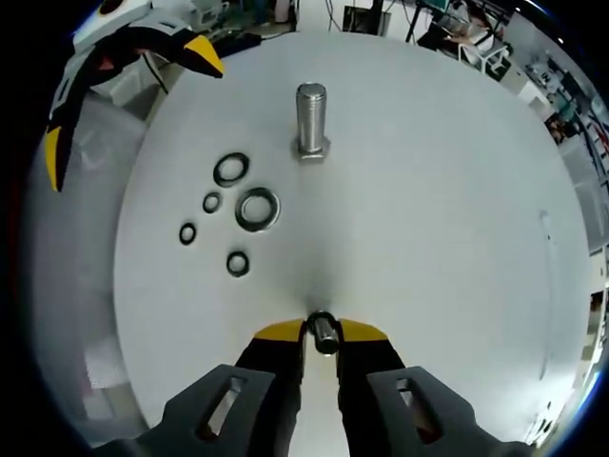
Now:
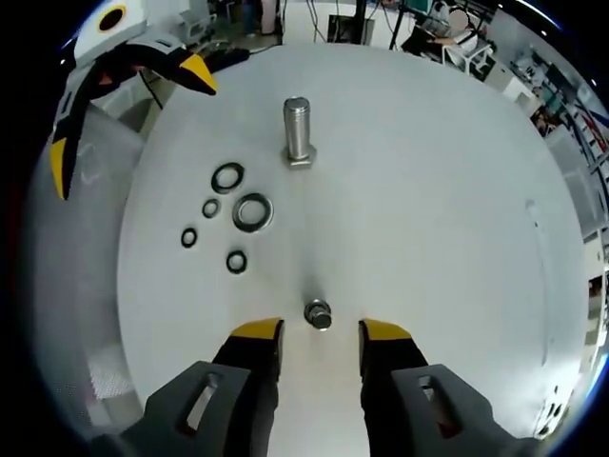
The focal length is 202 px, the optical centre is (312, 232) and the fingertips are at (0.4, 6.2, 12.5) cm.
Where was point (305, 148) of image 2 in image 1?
[319, 140]
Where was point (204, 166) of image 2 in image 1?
[207, 155]
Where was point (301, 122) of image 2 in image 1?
[316, 111]
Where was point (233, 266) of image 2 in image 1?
[233, 268]
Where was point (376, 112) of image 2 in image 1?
[393, 106]
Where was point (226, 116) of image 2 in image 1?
[234, 102]
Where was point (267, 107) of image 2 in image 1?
[279, 94]
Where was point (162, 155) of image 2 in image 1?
[164, 143]
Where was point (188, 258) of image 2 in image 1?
[187, 256]
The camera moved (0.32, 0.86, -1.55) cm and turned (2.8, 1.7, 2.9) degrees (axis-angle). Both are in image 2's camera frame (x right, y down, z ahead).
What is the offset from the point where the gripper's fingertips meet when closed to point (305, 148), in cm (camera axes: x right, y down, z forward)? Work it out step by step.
In image 1: (319, 140)
Lens distortion: small
With the camera's turn undone = (319, 140) rotated by (-2.8, -1.7, -2.9) degrees = (309, 152)
Disparity in x = 309 - 305 = 4 px, too small to triangulate
Depth by eye ≈ 16.3 cm
Right of the camera ≈ -0.6 cm
Down from the camera ≈ -7.3 cm
Offset = (right, down, depth) - fingertips = (-0.6, -7.3, 16.3) - (0.4, 6.2, 12.5) = (-1.0, -13.5, 3.8) cm
Would the fingertips close on that exact spot? no
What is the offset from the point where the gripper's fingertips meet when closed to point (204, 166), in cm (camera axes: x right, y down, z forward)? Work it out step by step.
In image 1: (207, 155)
Lens distortion: too large to triangulate
Depth by eye ≈ 18.3 cm
Right of the camera ≈ -11.5 cm
Down from the camera ≈ -7.0 cm
Offset = (right, down, depth) - fingertips = (-11.5, -7.0, 18.3) - (0.4, 6.2, 12.5) = (-11.9, -13.2, 5.8) cm
Would the fingertips close on that exact spot? no
